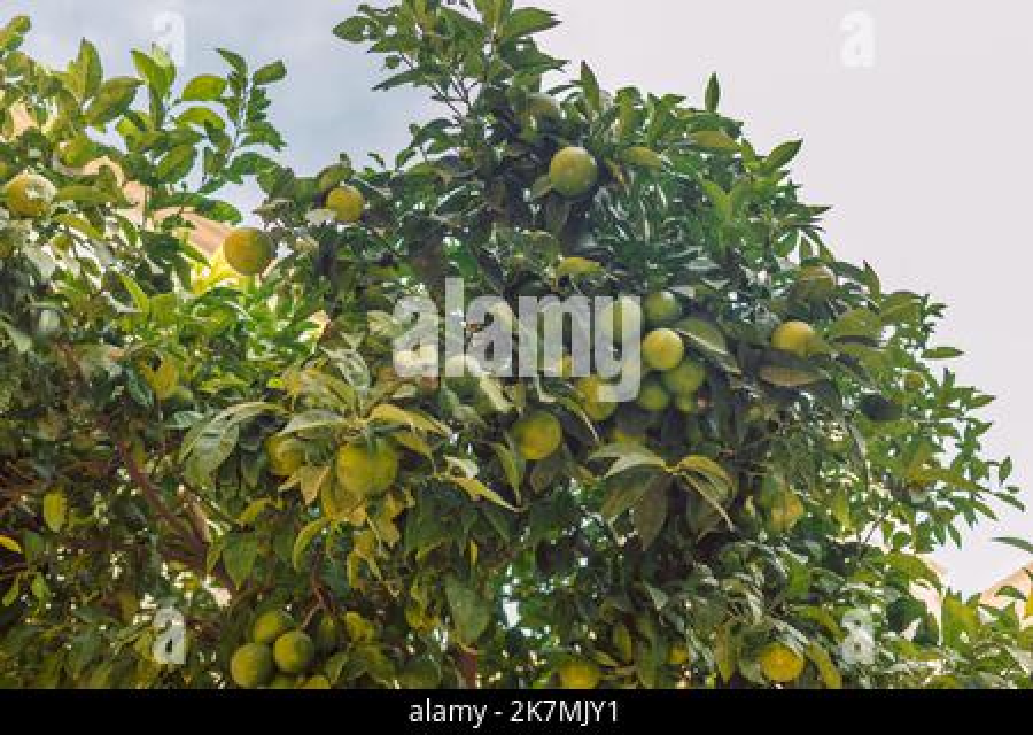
I want to know how far the green leaf near <625, 458> is from the bright yellow-green orange near <368, 467>. [centimetres] 31
Is the separation between the green leaf near <625, 458> and the camera under 90 cm? Yes or no? no
Which one is less deep in the scene, the surface at <136, 373> or the bright yellow-green orange near <368, 467>? bright yellow-green orange near <368, 467>
Need depth of the surface at <625, 393> from the camera. [centimetres] 187
